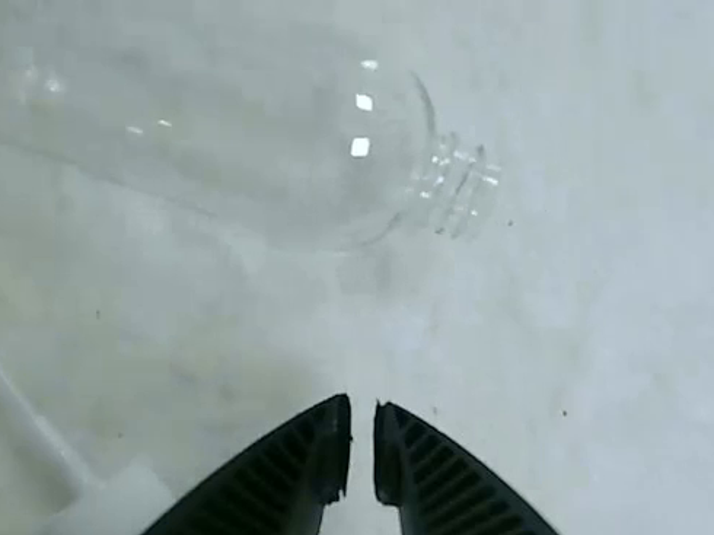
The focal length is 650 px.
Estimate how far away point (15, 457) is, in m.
0.146
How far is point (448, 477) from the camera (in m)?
0.113
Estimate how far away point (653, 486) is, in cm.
16.1
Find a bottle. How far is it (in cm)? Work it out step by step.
Position in the image: (299, 139)
Edge pixels: (176, 201), (236, 31)
Size in the image = √((236 − 176)² + (201 − 31)²) = 180 px
True size ≈ 4.3 cm
Distance from the camera = focal length × true size ÷ size in the image = 650 × 4.3 ÷ 180 = 15.5 cm
